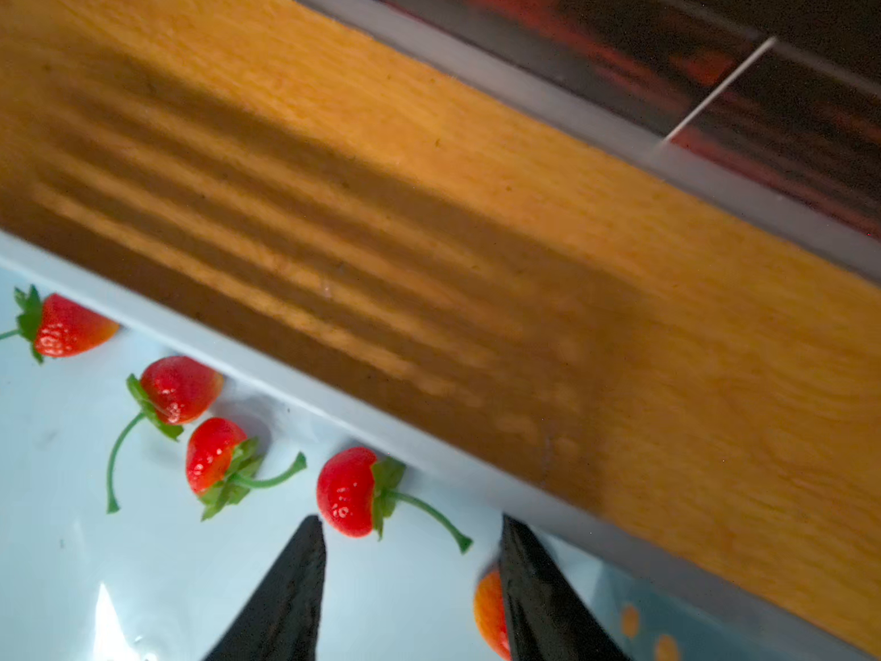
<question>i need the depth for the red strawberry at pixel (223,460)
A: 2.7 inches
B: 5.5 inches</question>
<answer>B</answer>
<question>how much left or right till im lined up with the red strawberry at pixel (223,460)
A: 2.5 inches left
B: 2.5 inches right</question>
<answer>A</answer>
